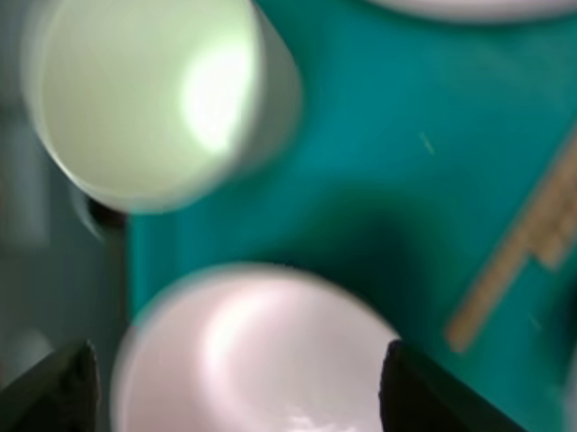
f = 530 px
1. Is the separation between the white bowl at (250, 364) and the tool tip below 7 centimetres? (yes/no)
no
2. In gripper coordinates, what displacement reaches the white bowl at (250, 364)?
right: 0.5 centimetres; down: 9.8 centimetres; forward: 10.1 centimetres
